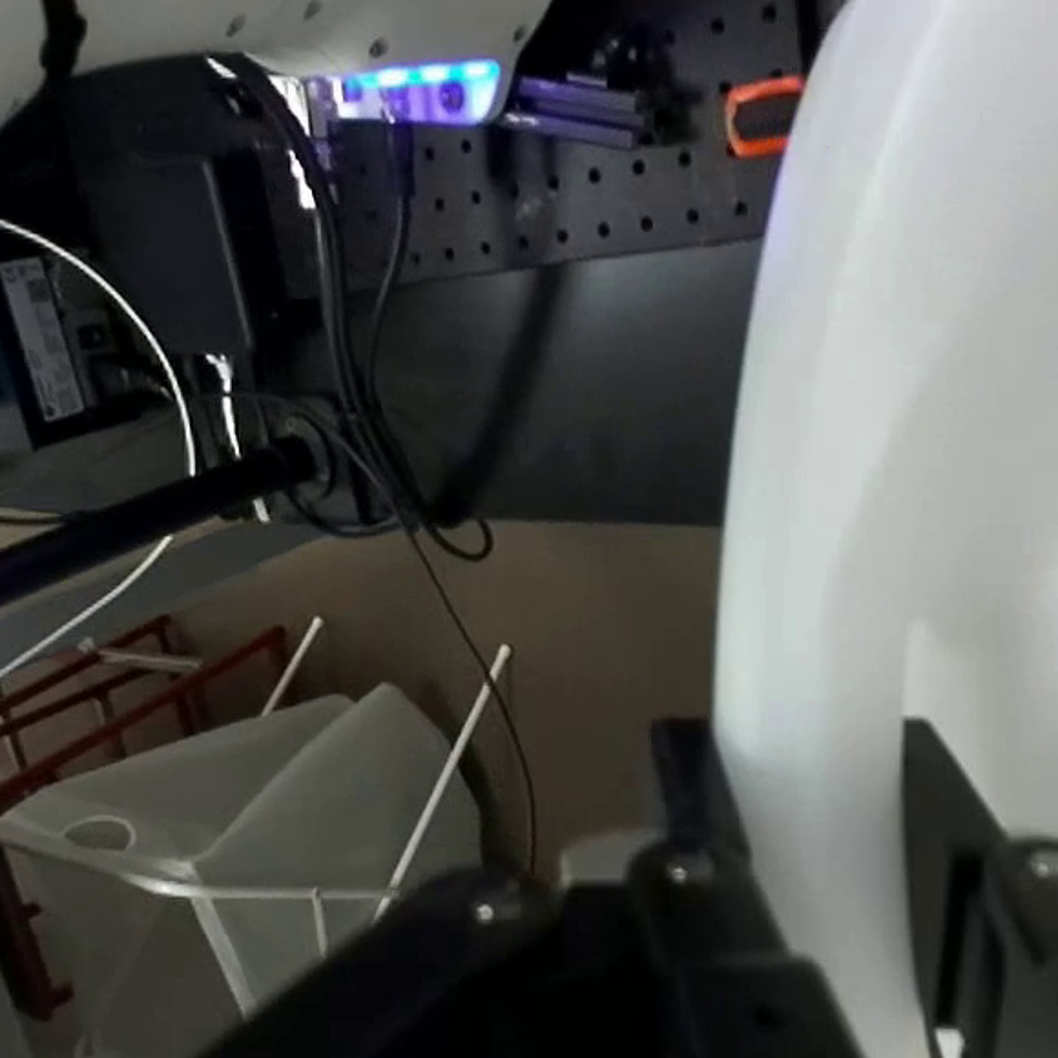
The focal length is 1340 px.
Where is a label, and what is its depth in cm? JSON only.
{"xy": [28, 285], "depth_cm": 84.9}
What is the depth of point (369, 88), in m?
0.602
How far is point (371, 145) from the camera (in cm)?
66.8
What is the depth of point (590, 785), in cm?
187.9
